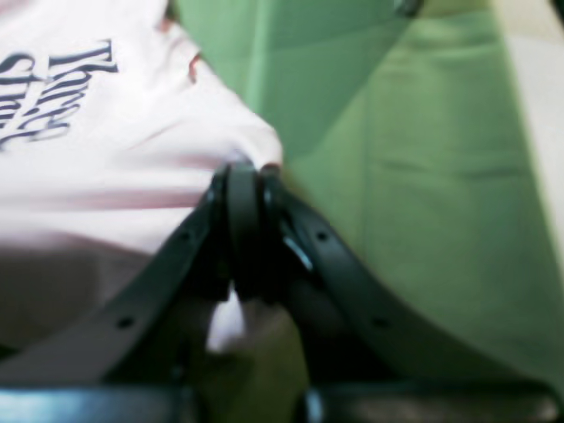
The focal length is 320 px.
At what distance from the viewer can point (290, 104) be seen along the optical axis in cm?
36.0

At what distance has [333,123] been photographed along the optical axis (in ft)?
1.169

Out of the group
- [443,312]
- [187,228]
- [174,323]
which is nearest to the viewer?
[174,323]

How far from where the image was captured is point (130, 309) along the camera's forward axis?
0.194 feet

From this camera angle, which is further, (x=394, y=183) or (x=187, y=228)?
(x=394, y=183)

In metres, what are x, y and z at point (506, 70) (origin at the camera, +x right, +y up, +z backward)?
(0.270, 0.170, -0.409)

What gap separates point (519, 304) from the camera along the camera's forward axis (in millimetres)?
299

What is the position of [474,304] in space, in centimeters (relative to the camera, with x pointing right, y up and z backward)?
(16.7, -8.1, -29.4)

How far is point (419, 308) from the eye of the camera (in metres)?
0.287

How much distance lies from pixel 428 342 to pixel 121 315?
0.054 metres

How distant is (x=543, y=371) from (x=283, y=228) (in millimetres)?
307

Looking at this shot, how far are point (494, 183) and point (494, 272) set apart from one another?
0.315 feet

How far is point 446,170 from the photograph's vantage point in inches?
13.73

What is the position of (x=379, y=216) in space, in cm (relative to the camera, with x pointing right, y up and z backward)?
(9.2, -0.5, -31.8)

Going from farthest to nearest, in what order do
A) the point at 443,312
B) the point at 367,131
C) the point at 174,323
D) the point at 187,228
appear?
the point at 367,131
the point at 443,312
the point at 187,228
the point at 174,323

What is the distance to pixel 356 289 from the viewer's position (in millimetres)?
67

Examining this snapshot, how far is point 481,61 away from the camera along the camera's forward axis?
41.0 cm

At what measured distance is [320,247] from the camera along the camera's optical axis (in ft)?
0.262

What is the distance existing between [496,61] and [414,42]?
0.329ft

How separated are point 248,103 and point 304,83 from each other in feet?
0.232

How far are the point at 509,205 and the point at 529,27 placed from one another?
27.5 cm

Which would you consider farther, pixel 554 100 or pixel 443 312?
pixel 554 100

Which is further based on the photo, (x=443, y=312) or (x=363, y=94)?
(x=363, y=94)
